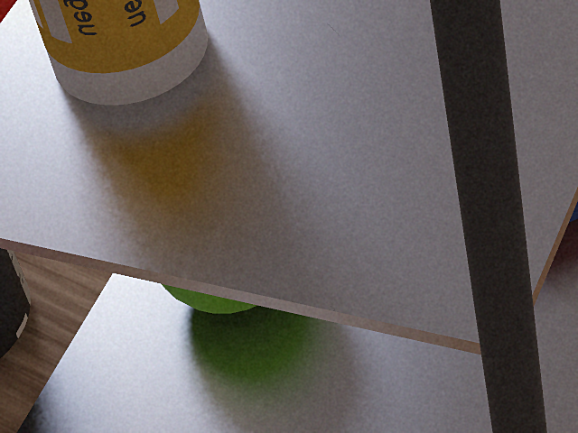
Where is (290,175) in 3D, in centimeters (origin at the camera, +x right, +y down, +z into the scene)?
(0.0, -1.3, 59.3)

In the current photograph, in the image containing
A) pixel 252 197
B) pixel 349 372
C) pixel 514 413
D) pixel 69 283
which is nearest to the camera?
pixel 514 413

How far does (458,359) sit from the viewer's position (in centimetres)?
72.5

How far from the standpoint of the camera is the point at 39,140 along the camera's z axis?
2.048 feet

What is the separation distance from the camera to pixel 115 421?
2.403 feet

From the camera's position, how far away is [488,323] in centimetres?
51.1

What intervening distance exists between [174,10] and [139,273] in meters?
0.095

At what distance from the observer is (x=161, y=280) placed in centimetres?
57.6

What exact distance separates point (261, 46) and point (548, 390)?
0.593 feet

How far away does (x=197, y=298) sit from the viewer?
2.405 feet

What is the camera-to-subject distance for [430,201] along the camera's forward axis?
57.5cm

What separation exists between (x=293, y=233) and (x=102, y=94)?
9.6 cm

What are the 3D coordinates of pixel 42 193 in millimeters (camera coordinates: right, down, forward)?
(-81, -8, 606)

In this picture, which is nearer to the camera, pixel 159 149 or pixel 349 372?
pixel 159 149

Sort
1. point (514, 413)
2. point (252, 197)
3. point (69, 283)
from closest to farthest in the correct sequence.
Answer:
point (514, 413), point (252, 197), point (69, 283)

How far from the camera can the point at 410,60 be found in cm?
62.0

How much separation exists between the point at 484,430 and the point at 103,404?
6.07 inches

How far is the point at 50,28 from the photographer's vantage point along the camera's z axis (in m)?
0.614

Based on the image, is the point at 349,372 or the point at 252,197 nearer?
the point at 252,197

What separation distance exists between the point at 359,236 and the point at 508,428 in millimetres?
75

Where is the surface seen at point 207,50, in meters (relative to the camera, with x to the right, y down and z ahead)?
(-0.029, -0.058, 0.642)

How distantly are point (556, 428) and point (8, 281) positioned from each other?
0.759 feet

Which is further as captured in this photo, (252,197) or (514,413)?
(252,197)
